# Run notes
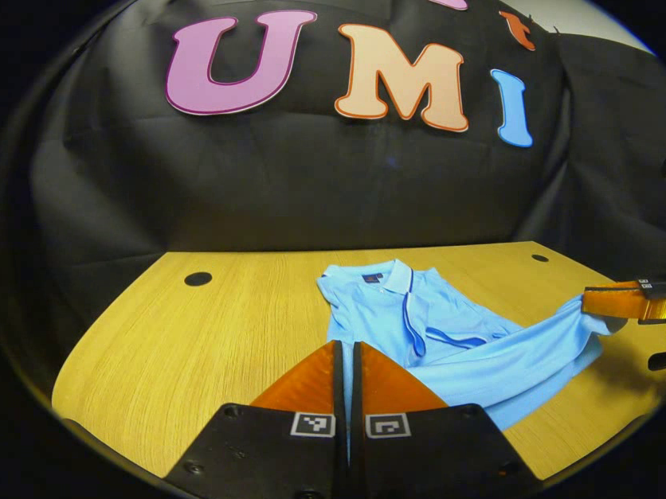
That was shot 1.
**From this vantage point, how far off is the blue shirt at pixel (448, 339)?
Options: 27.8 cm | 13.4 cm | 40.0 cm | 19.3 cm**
27.8 cm

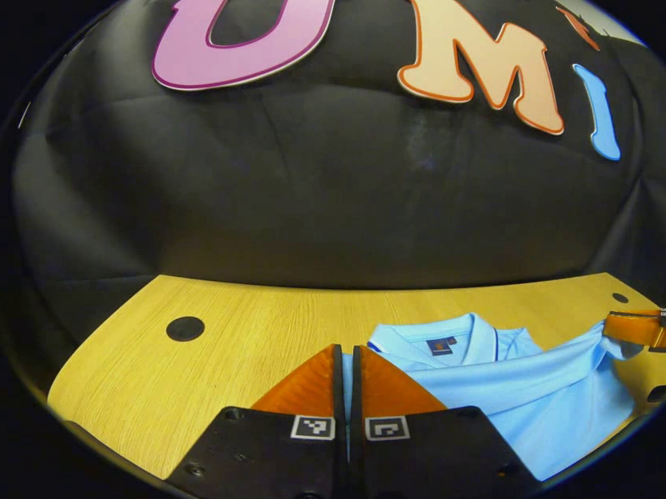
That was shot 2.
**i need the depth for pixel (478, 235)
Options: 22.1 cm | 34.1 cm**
34.1 cm

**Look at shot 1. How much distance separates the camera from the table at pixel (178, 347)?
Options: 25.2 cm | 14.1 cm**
25.2 cm

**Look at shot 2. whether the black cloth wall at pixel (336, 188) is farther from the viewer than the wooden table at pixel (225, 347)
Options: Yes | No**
Yes

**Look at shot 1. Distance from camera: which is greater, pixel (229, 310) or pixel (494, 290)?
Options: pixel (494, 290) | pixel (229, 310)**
pixel (494, 290)

